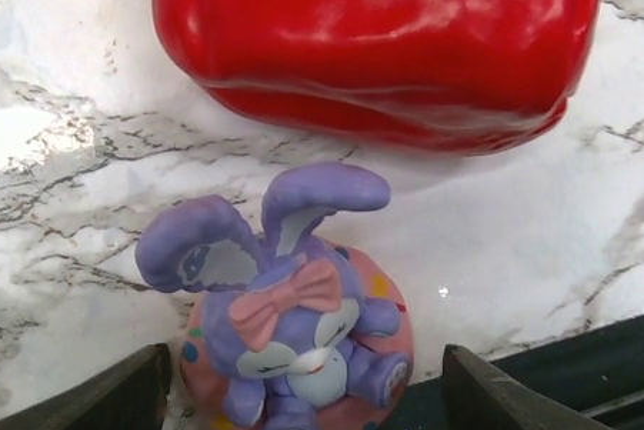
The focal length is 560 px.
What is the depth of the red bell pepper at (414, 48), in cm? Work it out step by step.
Real size ≈ 7.9 cm
Endpoints: (163, 48), (590, 48)
Apparent size = 590 - 163 = 427 px
Depth = focal length × real size / apparent size = 560 × 7.9 / 427 = 10.4 cm
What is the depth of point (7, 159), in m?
0.14
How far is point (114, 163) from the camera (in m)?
0.14
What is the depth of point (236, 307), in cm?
11.3
